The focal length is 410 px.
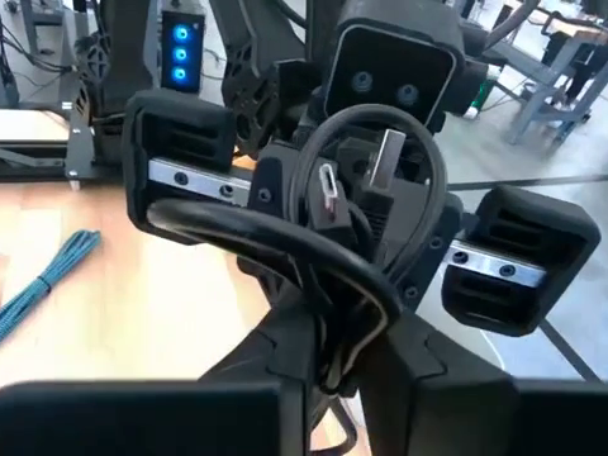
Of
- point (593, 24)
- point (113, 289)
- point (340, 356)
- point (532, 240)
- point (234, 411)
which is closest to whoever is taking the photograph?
point (234, 411)

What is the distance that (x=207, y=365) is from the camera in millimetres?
410

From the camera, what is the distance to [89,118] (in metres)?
0.509

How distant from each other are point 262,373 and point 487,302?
15.5 cm

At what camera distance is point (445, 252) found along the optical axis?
154mm

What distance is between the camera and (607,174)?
10.220 feet

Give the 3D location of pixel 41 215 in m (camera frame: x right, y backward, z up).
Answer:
(-0.327, -0.501, 0.015)

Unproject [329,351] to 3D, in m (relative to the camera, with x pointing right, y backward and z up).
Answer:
(0.006, -0.096, -0.029)

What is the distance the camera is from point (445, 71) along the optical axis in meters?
0.154

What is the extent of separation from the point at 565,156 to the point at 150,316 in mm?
3578

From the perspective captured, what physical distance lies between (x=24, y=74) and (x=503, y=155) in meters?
2.985

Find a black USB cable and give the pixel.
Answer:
[388, 157]

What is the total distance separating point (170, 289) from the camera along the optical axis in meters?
0.466

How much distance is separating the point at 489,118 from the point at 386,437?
3.826 m

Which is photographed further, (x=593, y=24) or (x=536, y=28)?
(x=536, y=28)

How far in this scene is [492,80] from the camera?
3.171m

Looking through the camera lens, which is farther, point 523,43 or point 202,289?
point 523,43

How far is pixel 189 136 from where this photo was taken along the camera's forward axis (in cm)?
17.0
